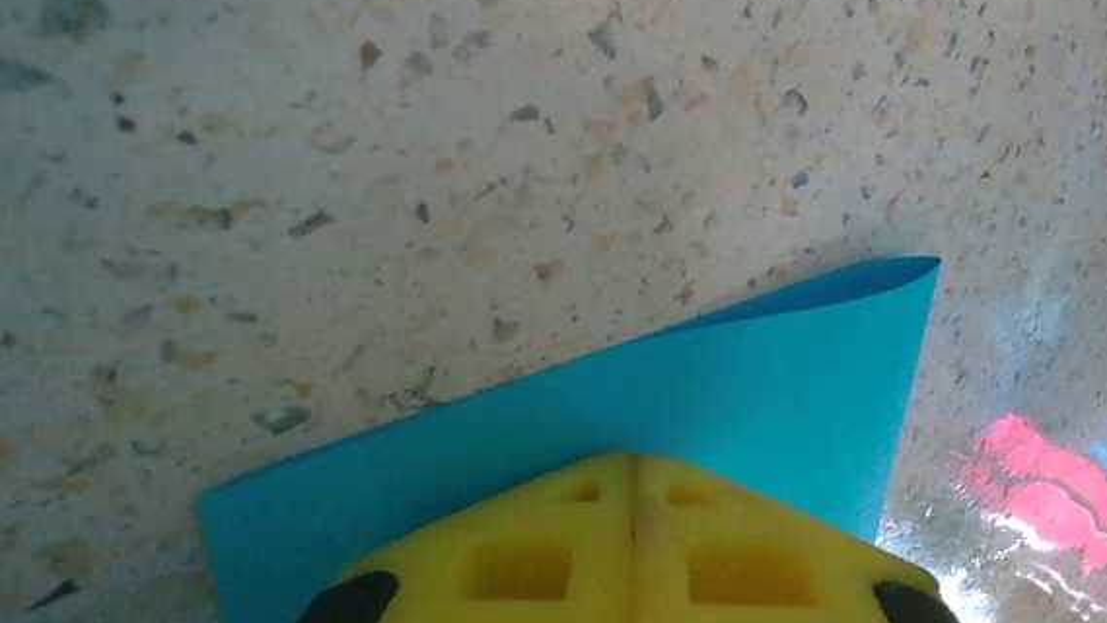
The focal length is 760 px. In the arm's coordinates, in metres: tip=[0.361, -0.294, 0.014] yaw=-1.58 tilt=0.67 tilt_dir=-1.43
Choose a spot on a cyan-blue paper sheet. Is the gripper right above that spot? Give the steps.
Cyan-blue paper sheet: at (781, 390)
Going straight down, the gripper lands at: (624, 489)
Error right in the image ≈ 0.026 m
Error up in the image ≈ 0.005 m
Image right, in the arm's axes = (cos(yaw), sin(yaw)) = (cos(-1.58), sin(-1.58)) = (-0.009, -1.000)
Image up, in the arm's axes = (-sin(yaw), cos(yaw)) = (1.000, -0.009)
Move = error right × image right + error up × image up = 0.026 × (-0.009, -1.000) + 0.005 × (1.000, -0.009) = (0.005, -0.026) m
Goal = tip + move = (0.361, -0.294) + (0.005, -0.026) = (0.366, -0.320) m
Length of the move = √(0.005² + (-0.026)²) = 0.026 m
Lined up (within 0.02 m)? 0.026 ≥ 0.02, so no
